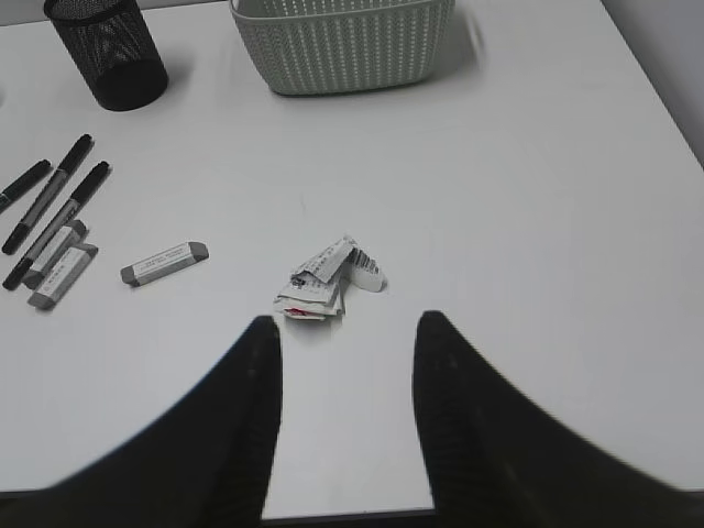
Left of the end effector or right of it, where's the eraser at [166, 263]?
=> left
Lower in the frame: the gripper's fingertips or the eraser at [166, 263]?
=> the gripper's fingertips
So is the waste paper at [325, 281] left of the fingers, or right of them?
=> left
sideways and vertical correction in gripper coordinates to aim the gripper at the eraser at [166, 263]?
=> left: 12.7 cm; down: 10.1 cm
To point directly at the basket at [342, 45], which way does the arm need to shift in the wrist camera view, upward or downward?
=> up
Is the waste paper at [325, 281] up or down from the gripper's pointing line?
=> down
